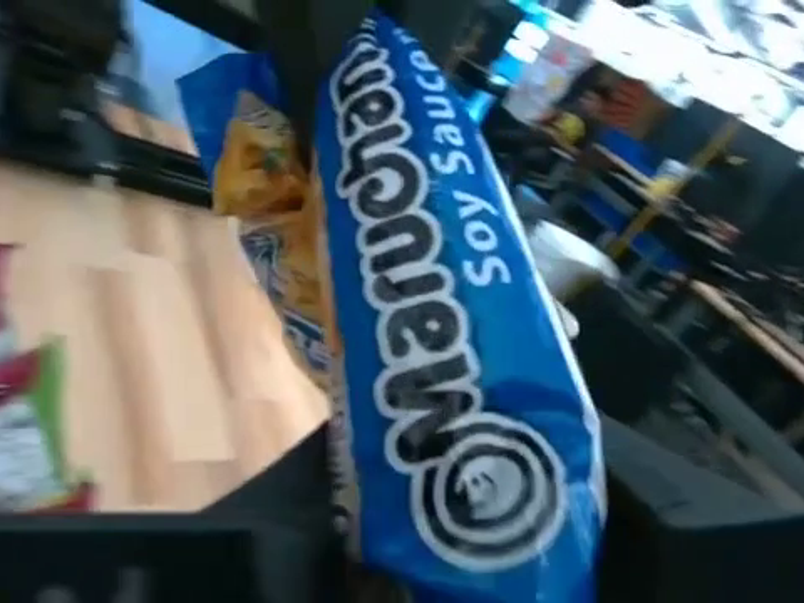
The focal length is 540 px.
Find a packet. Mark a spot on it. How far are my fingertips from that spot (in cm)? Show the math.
Where the fingertips would meet: at (462, 396), depth ≈ 10.9 cm
Packet: at (469, 468), depth ≈ 5.7 cm
Forward = object depth − fingertip depth = 5.7 − 10.9 = -5.2 cm
Right of the fingertips ≈ -0.4 cm
Down from the fingertips ≈ -0.1 cm
Distance = √(forward² + right² + down²) = √((-5.2)² + (-0.4)² + (-0.1)²) = 5.2 cm
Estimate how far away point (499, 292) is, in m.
0.07
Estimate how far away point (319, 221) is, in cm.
8.0
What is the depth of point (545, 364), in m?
0.06
